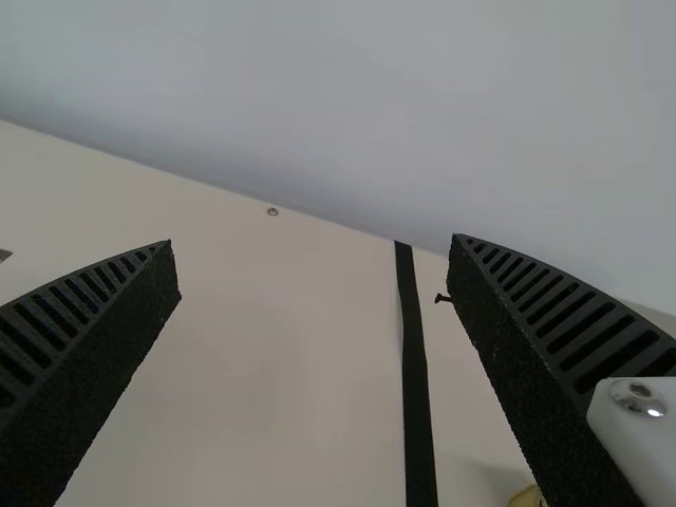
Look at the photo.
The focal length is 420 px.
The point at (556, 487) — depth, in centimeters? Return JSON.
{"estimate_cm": 7.0}
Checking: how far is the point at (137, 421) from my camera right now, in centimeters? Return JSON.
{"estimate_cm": 27.8}
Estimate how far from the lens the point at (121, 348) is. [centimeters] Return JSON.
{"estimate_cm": 9.3}
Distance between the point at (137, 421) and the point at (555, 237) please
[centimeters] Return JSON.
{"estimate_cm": 53.9}
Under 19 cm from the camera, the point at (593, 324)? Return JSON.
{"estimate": true}
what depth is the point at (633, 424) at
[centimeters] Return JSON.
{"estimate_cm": 5.5}
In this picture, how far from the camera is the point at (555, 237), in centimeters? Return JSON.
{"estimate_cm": 56.8}
